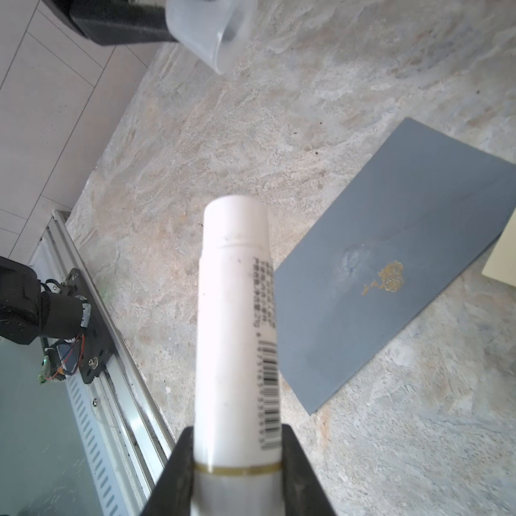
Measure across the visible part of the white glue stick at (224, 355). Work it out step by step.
Physical span ≈ 2.3 cm
Endpoints: (196, 355), (276, 355)
Span in pixels = 276 − 196 = 80 px
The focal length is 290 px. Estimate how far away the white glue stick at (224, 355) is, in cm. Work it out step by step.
Depth = focal length × physical span ÷ span in pixels = 290 × 2.3 ÷ 80 = 8.3 cm
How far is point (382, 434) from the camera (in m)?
0.207
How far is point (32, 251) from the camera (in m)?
0.675
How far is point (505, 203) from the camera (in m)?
0.195
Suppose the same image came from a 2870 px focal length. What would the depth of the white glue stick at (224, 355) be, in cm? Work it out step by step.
Depth = focal length × physical span ÷ span in pixels = 2870 × 2.3 ÷ 80 = 82.5 cm
